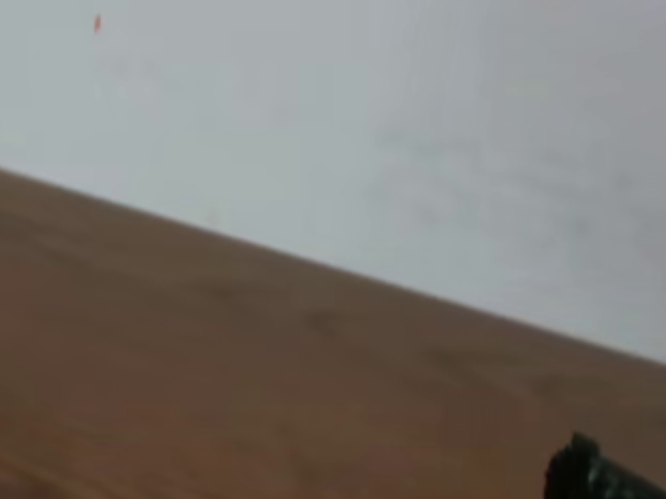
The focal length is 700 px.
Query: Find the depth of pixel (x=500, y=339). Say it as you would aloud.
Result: sixty-seven centimetres
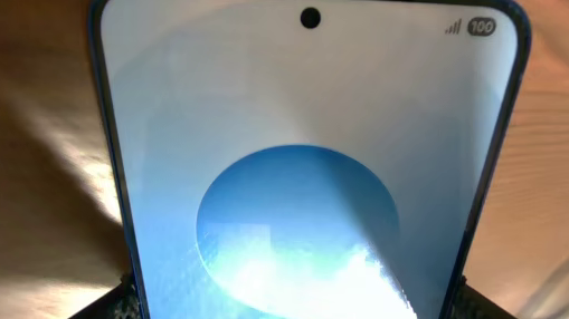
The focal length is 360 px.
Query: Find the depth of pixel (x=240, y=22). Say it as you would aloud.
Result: seven centimetres
